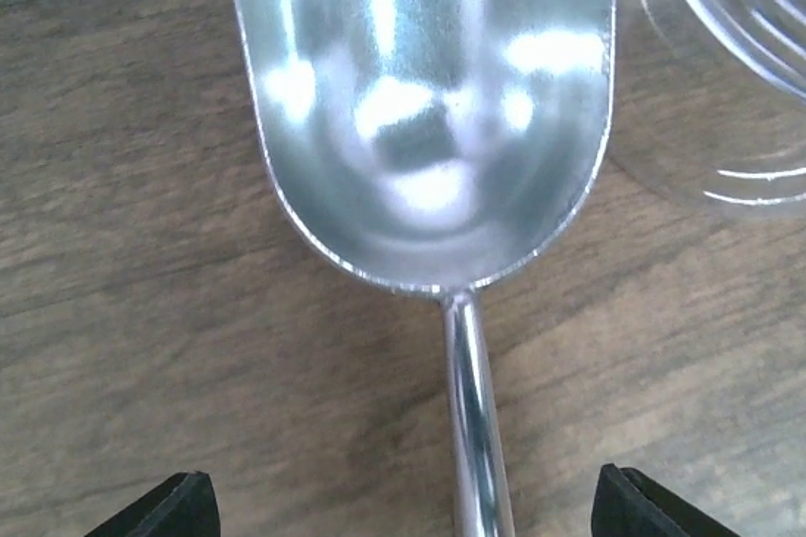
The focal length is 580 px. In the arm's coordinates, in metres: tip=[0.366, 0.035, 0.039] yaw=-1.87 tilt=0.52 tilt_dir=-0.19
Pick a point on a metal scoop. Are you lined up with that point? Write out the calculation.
Metal scoop: at (431, 74)
Spot straight below the gripper: (415, 468)
Gap right in the image ≈ 0.005 m
Gap up in the image ≈ 0.075 m
Image right, in the arm's axes = (cos(yaw), sin(yaw)) = (cos(-1.87), sin(-1.87)) = (-0.295, -0.956)
Image up, in the arm's axes = (-sin(yaw), cos(yaw)) = (0.956, -0.295)
Move = gap right × image right + gap up × image up = 0.005 × (-0.295, -0.956) + 0.075 × (0.956, -0.295) = (0.070, -0.027) m
Target = tip + move = (0.366, 0.035) + (0.070, -0.027) = (0.436, 0.008) m
Distance to move = √(0.070² + (-0.027)²) = 0.075 m
Lined up (within 0.02 m)? 0.075 ≥ 0.02, so no
